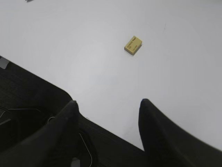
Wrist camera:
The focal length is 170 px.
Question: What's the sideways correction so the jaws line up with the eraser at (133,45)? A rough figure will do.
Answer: Best guess: 5 cm right.

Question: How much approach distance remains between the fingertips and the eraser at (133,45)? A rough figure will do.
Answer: 22 cm from the fingertips.

